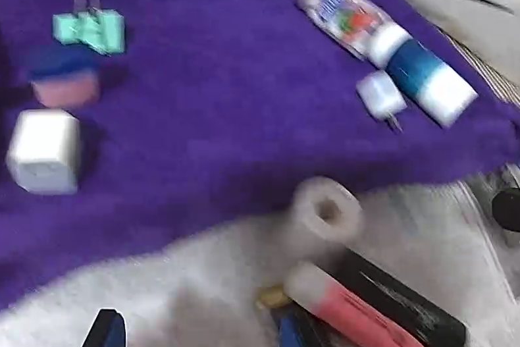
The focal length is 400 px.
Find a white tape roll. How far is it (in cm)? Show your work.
Position in the image: (324, 225)
Edge pixels: (320, 177), (324, 259)
Apparent size = √((324 - 320)² + (259 - 177)²) = 82 px
Actual size ≈ 3.6 cm
Depth = focal length × actual size / apparent size = 400 × 3.6 / 82 = 17.6 cm
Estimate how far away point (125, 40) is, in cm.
24.8
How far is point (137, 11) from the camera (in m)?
0.266
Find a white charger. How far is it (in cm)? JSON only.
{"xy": [45, 142], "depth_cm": 17.0}
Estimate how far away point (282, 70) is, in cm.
24.5
